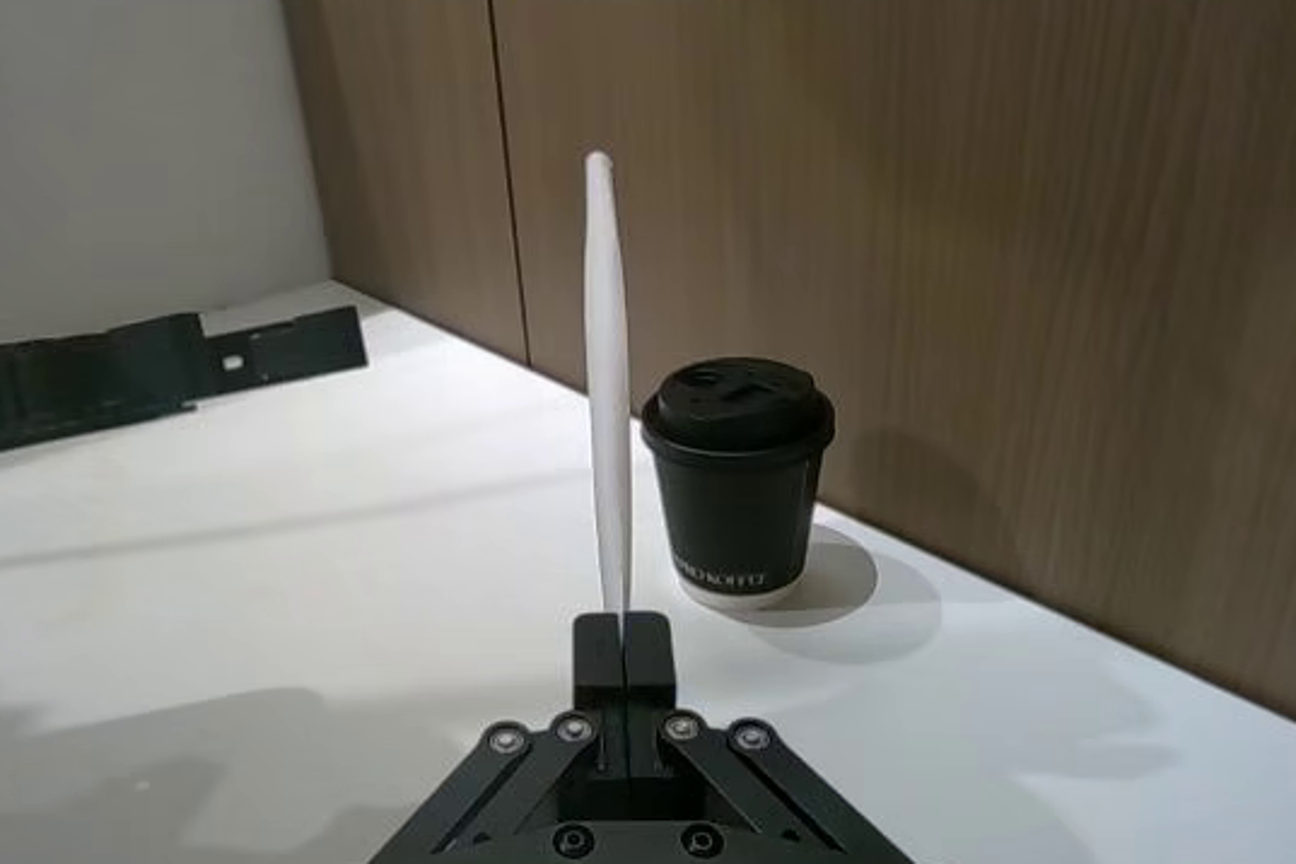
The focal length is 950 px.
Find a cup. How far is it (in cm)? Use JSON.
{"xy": [734, 428], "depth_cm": 41.7}
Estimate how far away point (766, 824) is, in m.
0.129
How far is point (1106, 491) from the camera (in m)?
0.404
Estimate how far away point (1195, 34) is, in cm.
31.9
